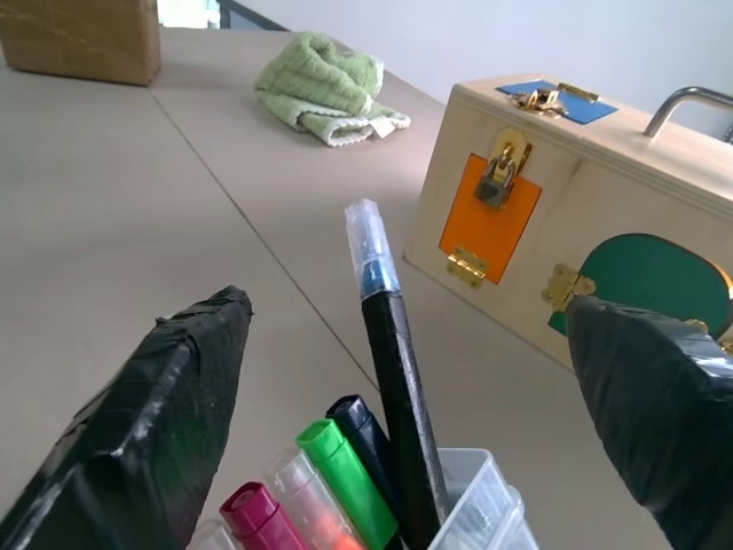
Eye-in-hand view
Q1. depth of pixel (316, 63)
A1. 47.4 centimeters

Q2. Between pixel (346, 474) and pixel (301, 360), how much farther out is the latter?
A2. 14.7 centimeters

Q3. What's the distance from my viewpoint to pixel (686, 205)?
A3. 20.3 centimeters

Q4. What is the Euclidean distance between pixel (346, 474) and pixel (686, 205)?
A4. 19.9 centimeters

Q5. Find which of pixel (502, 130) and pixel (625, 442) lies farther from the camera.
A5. pixel (502, 130)

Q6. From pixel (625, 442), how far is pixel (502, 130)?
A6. 20.8 centimeters

